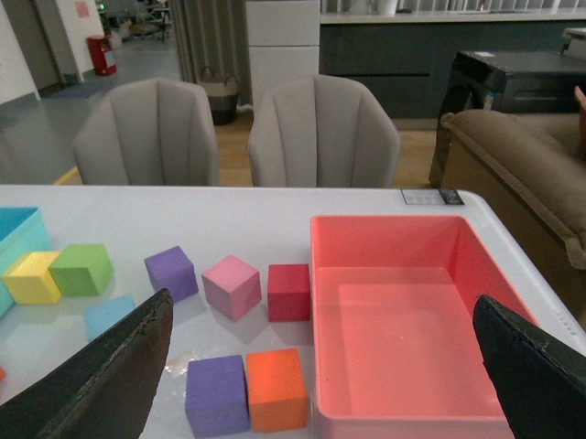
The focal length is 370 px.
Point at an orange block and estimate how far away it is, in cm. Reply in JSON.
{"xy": [277, 393], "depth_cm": 37.3}
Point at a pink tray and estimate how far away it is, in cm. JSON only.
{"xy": [399, 281], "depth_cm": 59.6}
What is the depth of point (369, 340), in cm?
49.6
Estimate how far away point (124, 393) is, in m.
0.076
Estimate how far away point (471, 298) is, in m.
0.532
